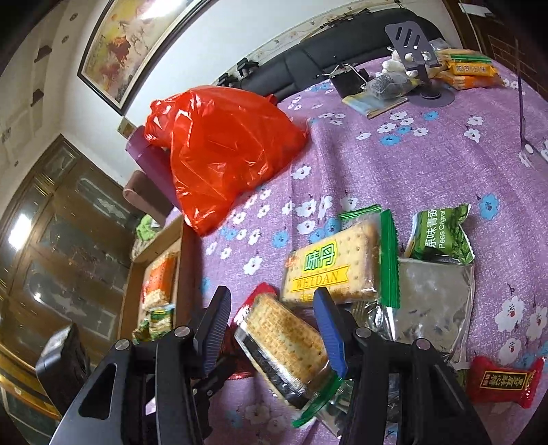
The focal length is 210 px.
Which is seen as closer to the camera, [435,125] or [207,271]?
[435,125]

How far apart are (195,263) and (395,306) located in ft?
0.955

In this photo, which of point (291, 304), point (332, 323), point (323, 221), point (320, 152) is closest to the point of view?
point (332, 323)

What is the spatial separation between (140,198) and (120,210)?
2.182 m

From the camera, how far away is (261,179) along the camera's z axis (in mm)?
308

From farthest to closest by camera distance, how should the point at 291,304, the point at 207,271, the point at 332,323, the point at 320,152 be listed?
the point at 207,271 → the point at 320,152 → the point at 291,304 → the point at 332,323

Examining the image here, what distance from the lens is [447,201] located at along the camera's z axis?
13.0 cm

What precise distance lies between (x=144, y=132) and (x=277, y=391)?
0.463 m

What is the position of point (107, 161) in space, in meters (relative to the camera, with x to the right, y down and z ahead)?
(-2.557, -1.176, 2.390)

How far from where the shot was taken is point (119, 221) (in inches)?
106.64

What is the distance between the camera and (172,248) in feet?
1.339

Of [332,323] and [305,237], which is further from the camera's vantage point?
[305,237]

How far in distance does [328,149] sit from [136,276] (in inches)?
18.57

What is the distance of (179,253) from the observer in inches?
11.79

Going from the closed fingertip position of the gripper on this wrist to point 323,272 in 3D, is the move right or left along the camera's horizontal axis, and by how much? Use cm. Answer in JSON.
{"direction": "right", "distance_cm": 3.5}

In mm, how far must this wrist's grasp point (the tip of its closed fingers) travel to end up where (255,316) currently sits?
42

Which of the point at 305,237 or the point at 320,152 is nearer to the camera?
the point at 305,237

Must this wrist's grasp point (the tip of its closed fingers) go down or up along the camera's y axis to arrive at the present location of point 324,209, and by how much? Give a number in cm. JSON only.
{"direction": "up", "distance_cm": 6.2}

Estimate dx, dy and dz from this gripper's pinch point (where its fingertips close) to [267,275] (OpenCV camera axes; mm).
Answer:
(-4, 4, 90)

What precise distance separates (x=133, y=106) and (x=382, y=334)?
8.542 ft

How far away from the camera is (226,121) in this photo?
0.880 ft

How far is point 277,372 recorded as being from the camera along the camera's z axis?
108mm

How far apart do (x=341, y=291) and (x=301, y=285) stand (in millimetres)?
41

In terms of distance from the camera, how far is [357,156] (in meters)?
0.225

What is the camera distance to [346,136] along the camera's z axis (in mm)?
262

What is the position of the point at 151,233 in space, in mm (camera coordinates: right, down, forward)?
(-1167, -29, 1828)

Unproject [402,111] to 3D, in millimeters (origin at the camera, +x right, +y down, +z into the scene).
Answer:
(188, -178, 215)
